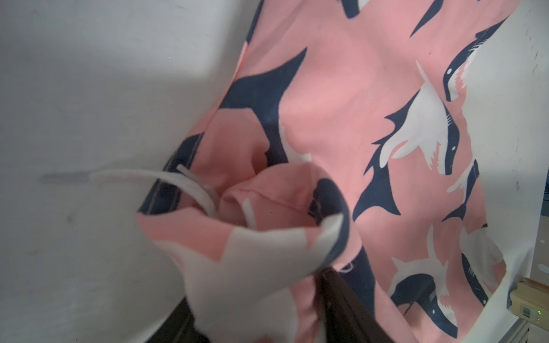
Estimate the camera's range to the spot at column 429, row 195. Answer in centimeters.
17.9
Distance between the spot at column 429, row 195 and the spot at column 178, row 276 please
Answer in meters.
0.212
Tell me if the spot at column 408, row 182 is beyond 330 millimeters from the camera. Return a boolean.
False
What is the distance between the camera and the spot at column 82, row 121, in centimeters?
6.6
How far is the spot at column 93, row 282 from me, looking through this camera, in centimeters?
7.4
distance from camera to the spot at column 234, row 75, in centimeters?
8.4
